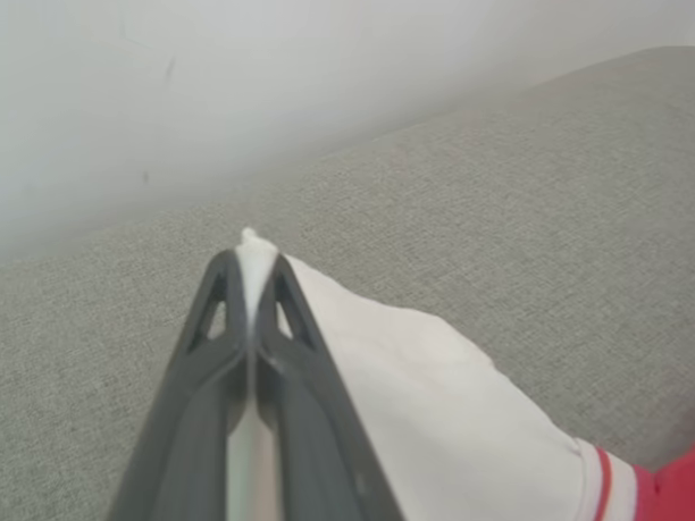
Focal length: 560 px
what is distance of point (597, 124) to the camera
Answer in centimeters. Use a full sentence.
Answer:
The camera is separated from point (597, 124) by 42.4 cm.
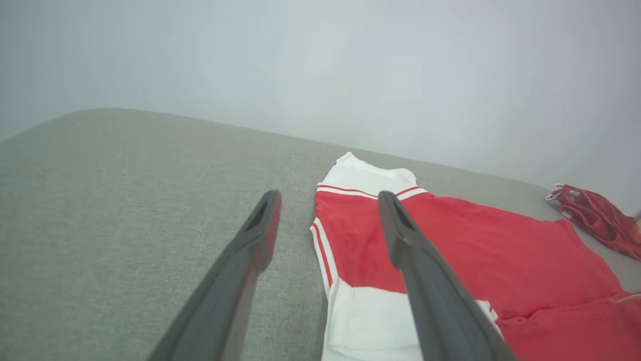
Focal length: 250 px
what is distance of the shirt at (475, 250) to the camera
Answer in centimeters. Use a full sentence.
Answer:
The camera is separated from the shirt at (475, 250) by 27.8 cm.
